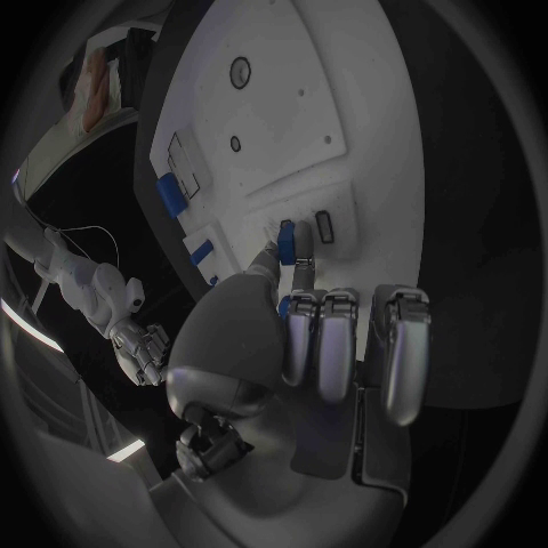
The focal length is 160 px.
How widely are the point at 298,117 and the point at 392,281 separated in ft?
0.419

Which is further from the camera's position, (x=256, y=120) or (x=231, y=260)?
(x=231, y=260)

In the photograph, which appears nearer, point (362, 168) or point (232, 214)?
point (362, 168)

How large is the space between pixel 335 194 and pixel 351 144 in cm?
3.0

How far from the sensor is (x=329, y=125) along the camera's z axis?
0.249ft

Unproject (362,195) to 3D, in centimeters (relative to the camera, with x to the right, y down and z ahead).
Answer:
(6.1, -4.5, 9.5)

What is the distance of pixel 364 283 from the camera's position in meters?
0.134

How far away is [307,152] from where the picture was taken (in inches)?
3.66

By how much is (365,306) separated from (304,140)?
0.449ft

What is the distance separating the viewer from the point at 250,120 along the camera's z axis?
0.322 feet

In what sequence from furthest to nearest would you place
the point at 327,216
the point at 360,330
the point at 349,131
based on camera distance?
the point at 360,330 > the point at 327,216 > the point at 349,131

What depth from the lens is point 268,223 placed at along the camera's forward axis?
14.9cm

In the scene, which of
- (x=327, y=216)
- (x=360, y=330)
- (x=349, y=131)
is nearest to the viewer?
(x=349, y=131)

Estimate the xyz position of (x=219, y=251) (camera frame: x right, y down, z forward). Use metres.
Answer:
(-0.088, -0.028, 0.228)

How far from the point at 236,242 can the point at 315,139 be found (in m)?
0.155

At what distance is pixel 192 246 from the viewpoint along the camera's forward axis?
0.279 meters

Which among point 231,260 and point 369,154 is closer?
point 369,154

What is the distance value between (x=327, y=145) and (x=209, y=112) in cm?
12.1

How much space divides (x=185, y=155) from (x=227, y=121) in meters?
0.075

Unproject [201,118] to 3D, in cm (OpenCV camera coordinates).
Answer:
(-8.1, -13.5, 12.3)

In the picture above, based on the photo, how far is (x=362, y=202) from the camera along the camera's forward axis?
0.098 m

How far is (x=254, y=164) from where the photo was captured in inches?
4.74

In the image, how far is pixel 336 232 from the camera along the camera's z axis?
115 mm
